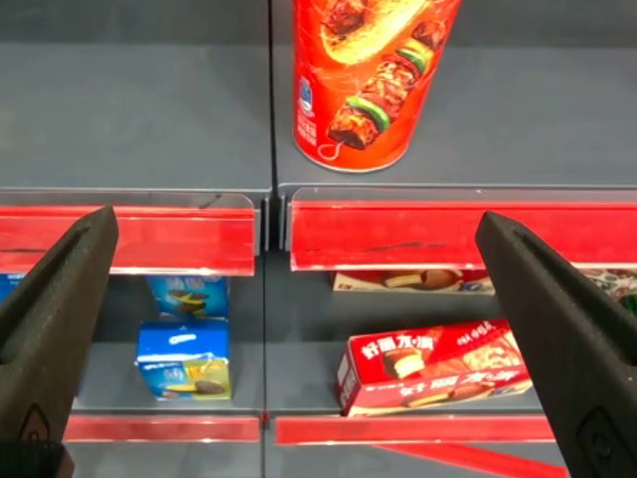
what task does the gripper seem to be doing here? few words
Probably picking or stocking shelf snacks
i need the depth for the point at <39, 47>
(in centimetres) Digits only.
29.8
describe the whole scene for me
A wrist or gripper camera looks at dark grey shelves with red strips along their front edges. A red can with pictures of grilled skewers stands on the upper shelf, and blue and red snack boxes sit on the lower one. Two dark gripper fingers come in from the left and right sides.
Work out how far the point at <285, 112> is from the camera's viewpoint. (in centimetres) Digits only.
27.2
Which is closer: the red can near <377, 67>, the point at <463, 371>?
red can near <377, 67>
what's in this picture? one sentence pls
Packaged snacks on dark shelves with red edge strips, seen between two dark gripper fingers.
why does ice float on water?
Ice is less dense than liquid water because water expands as it freezes.
